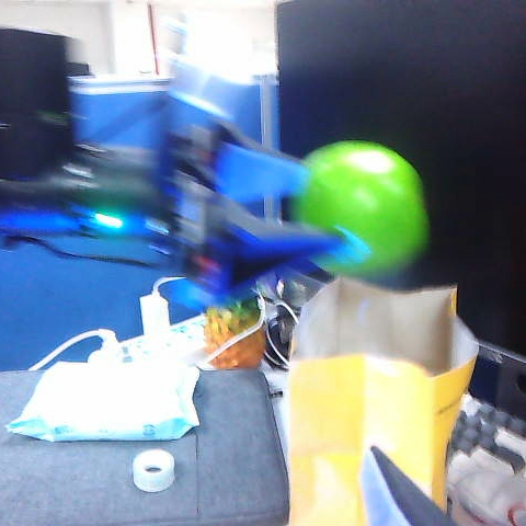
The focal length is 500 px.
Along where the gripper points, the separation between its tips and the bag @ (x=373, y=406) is 15 cm.
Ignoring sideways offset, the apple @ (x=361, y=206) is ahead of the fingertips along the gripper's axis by 20 cm.
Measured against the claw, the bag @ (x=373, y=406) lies right.
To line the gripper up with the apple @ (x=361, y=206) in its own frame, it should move 9 cm to the right and 4 cm down.
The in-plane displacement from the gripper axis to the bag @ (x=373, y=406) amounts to 10 cm to the right and 15 cm down.
